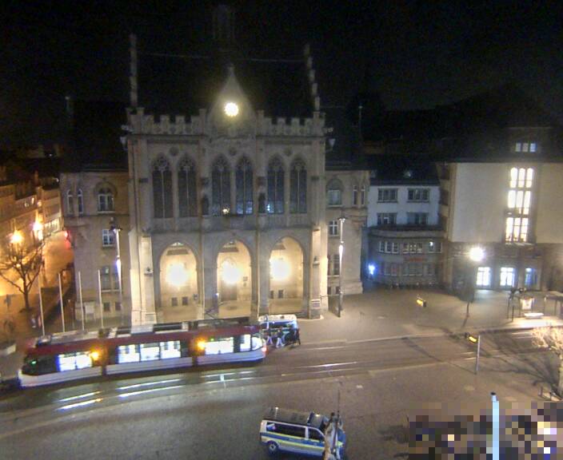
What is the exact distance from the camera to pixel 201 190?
4297 cm

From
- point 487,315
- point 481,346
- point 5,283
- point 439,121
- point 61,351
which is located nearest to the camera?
point 61,351

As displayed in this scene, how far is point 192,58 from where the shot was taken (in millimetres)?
47406

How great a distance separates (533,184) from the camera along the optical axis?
173ft

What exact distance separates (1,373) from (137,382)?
981 centimetres

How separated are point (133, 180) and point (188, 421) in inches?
858

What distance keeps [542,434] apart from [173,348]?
23.4 m

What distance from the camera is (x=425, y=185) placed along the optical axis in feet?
186

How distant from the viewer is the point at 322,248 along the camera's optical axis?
4803cm

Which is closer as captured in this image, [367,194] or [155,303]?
[155,303]

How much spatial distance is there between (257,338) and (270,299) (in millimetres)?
14323

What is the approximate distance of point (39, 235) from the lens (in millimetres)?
74625

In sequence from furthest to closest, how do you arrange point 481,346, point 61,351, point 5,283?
point 5,283
point 481,346
point 61,351

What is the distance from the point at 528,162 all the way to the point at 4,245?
2444 inches

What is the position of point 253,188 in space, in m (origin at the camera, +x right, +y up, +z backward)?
(-2.60, 3.78, -44.59)

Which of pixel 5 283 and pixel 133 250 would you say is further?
pixel 5 283

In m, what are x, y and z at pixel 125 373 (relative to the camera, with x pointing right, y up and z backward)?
(-11.02, -10.17, -34.47)

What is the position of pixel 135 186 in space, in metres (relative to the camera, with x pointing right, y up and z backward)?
(-12.65, 3.78, -42.16)

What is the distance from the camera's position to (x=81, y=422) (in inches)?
1131

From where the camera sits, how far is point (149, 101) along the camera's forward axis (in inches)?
1706

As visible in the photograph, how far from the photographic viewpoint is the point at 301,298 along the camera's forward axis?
1960 inches

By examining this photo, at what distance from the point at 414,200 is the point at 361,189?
9.78 metres

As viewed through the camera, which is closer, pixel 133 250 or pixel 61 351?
pixel 61 351
